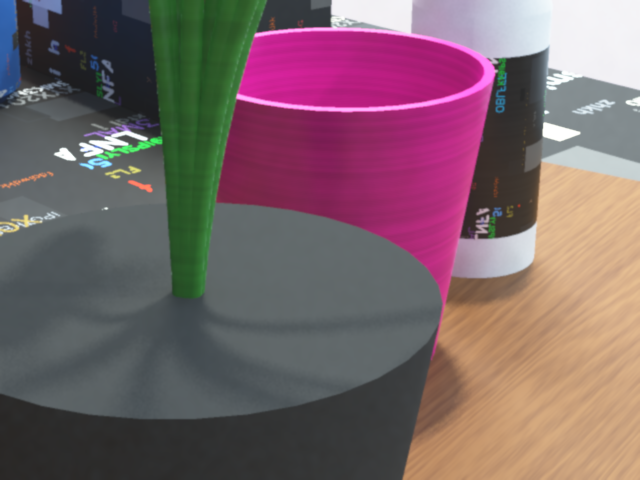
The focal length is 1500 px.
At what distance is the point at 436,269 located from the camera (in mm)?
450

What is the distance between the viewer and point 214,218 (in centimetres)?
33.5

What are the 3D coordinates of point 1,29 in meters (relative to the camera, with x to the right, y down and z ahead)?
(-0.150, -0.099, 0.709)

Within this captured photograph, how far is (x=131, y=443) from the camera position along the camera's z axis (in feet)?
0.831

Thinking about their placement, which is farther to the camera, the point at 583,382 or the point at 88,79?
the point at 88,79

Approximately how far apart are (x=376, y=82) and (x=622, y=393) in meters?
0.128

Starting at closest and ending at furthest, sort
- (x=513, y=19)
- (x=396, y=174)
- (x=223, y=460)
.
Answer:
(x=223, y=460) → (x=396, y=174) → (x=513, y=19)

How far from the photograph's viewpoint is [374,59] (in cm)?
49.1

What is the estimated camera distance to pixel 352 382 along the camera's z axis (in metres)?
0.263

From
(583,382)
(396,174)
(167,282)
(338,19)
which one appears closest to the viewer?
(167,282)

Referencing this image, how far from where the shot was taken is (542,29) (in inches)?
20.17

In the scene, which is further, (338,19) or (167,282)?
(338,19)

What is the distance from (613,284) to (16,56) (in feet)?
1.099

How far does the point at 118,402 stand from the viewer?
0.255m

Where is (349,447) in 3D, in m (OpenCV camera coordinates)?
(0.005, 0.037, 0.269)

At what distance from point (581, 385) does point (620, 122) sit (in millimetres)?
280

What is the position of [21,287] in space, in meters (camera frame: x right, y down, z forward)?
(-0.059, 0.009, 0.299)

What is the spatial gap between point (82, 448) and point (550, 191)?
15.47 inches

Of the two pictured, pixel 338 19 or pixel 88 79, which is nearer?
pixel 88 79

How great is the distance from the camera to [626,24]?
117.75 inches

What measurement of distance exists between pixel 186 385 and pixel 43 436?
2.6 centimetres

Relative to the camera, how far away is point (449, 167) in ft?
1.418

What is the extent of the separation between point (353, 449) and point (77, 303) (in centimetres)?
6.3
